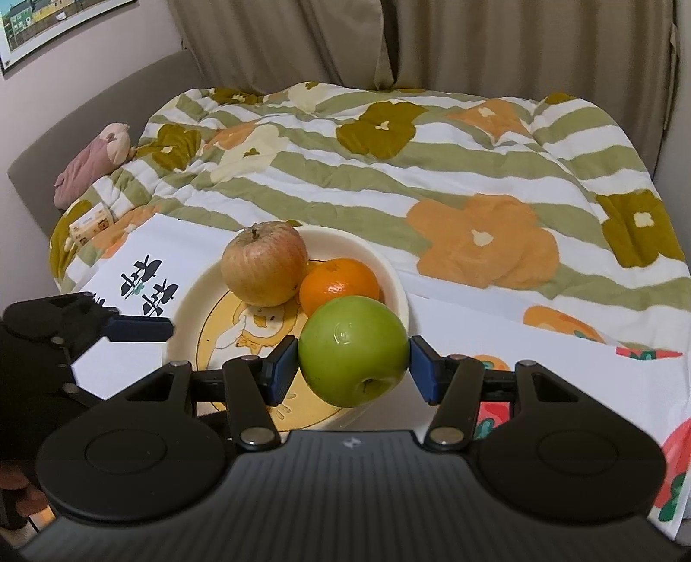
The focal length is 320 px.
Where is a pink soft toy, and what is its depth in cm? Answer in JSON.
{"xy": [92, 166], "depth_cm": 84.9}
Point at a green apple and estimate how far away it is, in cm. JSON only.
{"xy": [353, 350], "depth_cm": 11.8}
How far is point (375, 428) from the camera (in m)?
0.196
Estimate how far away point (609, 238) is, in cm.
45.6
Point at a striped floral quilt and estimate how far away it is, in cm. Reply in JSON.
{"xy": [432, 173], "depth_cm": 66.0}
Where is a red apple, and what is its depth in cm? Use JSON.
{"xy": [264, 263], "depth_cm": 23.4}
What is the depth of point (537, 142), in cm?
74.3
